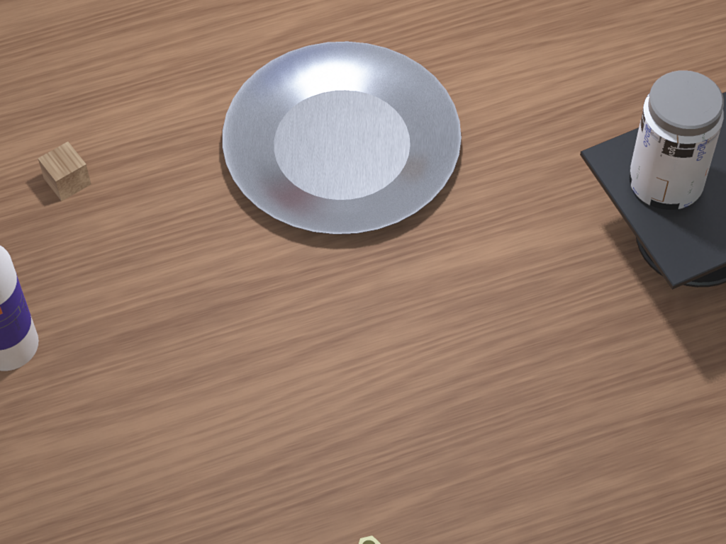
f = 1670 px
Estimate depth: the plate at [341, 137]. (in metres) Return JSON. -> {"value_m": 1.75}
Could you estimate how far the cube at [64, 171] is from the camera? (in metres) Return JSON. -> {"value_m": 1.70}
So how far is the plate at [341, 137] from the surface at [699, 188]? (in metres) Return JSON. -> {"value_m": 0.39}
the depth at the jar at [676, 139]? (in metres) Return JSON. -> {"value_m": 1.49}
